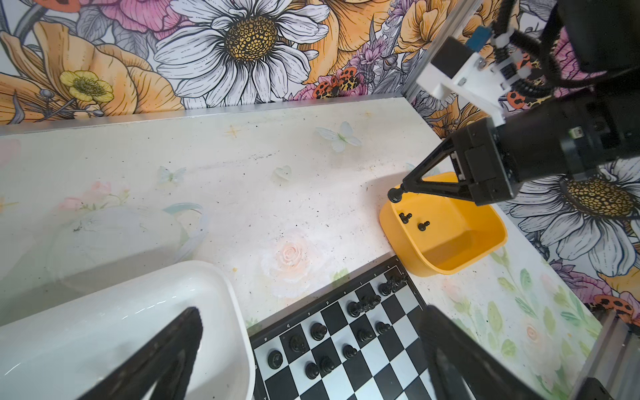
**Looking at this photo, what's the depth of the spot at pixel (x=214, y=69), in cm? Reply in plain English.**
The spot at pixel (x=214, y=69) is at a depth of 45 cm.

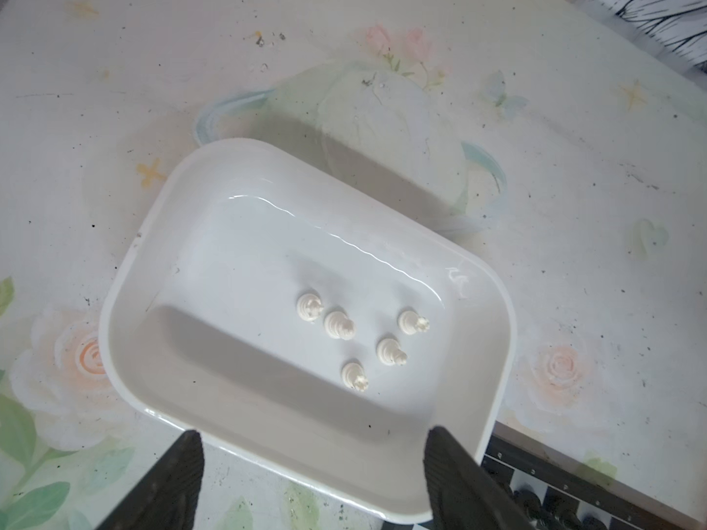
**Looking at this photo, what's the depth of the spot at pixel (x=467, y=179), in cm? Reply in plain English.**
The spot at pixel (x=467, y=179) is at a depth of 31 cm.

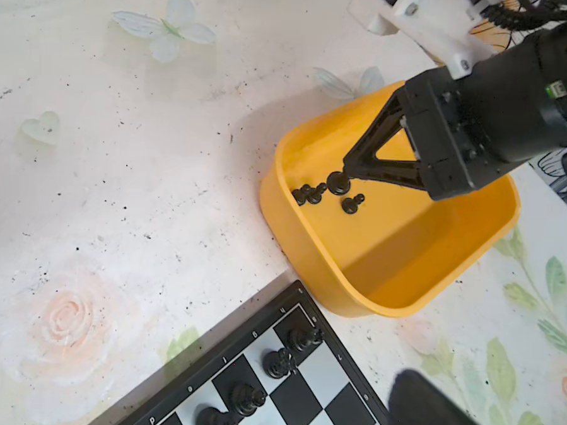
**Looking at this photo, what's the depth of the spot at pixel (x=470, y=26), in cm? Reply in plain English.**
The spot at pixel (x=470, y=26) is at a depth of 27 cm.

